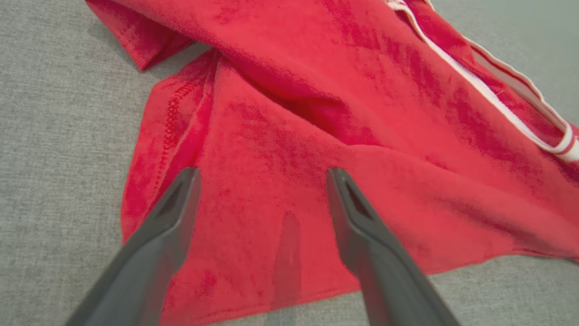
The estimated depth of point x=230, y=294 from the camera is 0.121 metres.
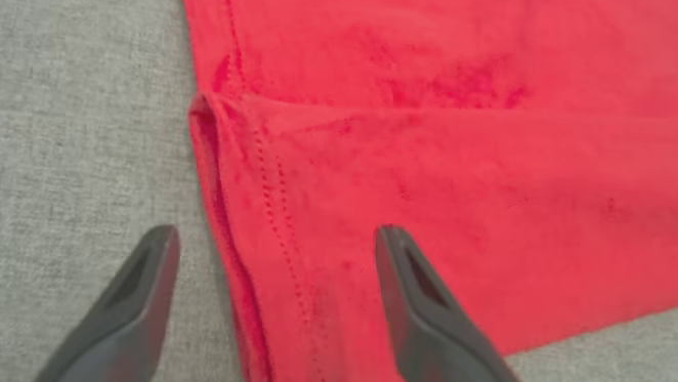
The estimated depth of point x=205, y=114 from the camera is 0.143 metres.
